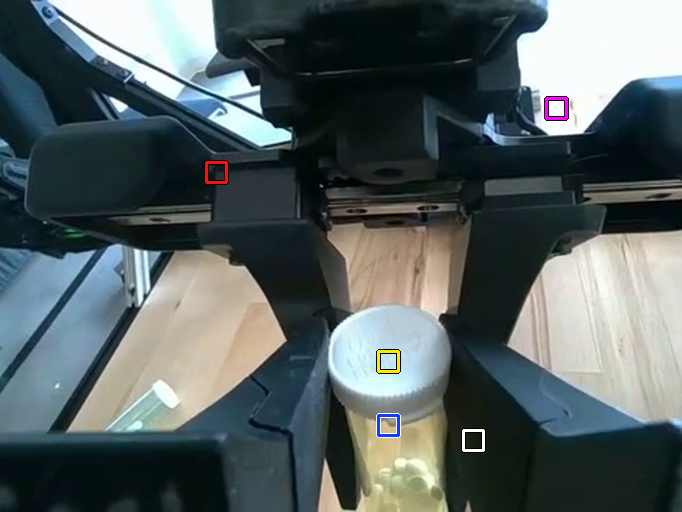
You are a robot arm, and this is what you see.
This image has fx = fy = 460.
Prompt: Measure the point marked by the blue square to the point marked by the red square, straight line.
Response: 0.067 m

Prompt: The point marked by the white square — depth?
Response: 0.080 m

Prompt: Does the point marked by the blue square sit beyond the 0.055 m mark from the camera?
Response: yep

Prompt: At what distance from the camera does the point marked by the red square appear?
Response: 0.107 m

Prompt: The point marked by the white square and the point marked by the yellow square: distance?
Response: 0.021 m

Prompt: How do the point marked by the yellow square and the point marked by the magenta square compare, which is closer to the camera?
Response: the point marked by the yellow square

